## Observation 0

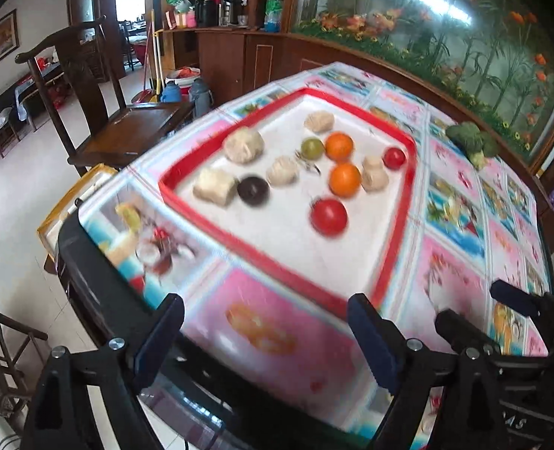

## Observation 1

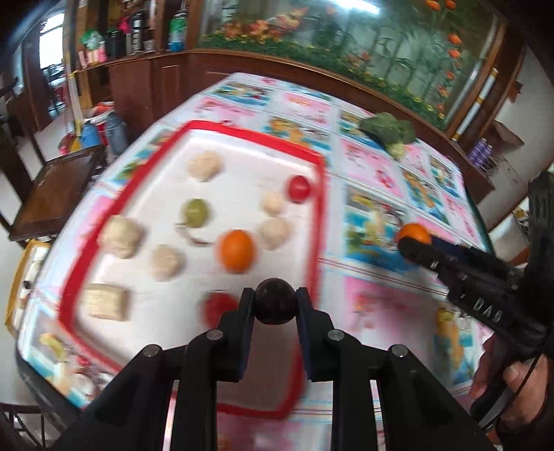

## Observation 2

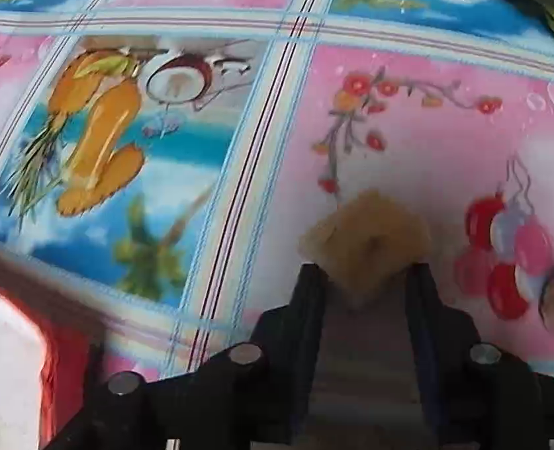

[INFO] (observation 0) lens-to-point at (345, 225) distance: 0.185 m
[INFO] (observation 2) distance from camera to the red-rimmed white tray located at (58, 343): 0.107 m
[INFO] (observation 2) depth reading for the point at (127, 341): 0.134 m
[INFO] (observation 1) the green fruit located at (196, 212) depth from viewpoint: 0.184 m
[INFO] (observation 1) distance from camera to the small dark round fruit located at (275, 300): 0.105 m
